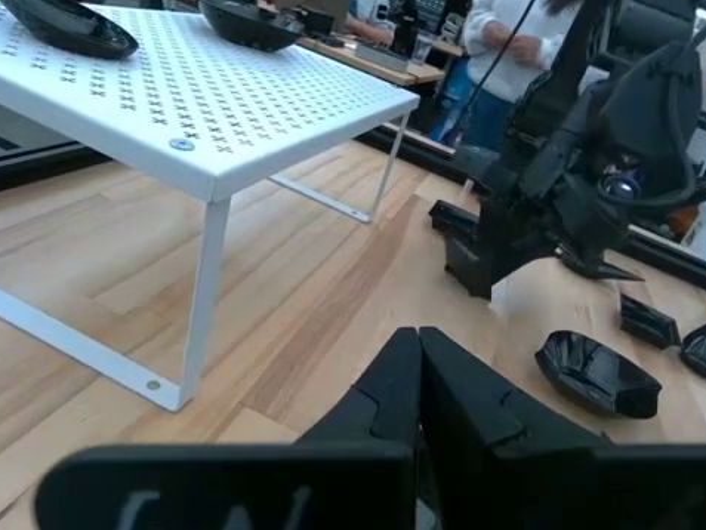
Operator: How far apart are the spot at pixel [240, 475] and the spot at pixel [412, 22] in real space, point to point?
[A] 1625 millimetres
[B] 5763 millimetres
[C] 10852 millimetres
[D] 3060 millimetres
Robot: [D] 3060 millimetres
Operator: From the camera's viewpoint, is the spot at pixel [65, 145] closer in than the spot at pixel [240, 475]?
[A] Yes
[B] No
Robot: [B] No
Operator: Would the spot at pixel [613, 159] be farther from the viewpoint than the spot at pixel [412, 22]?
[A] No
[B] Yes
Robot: [A] No
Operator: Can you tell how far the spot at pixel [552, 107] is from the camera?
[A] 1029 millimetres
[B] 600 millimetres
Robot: [B] 600 millimetres
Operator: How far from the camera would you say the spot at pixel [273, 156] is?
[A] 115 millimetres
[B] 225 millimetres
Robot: [B] 225 millimetres
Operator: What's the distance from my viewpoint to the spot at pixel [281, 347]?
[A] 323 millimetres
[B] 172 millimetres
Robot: [A] 323 millimetres
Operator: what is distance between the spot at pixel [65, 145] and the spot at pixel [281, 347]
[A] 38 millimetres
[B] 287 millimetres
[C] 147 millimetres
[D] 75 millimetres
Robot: [B] 287 millimetres
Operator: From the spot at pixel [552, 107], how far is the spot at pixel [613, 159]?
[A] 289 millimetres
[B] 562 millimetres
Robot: [A] 289 millimetres
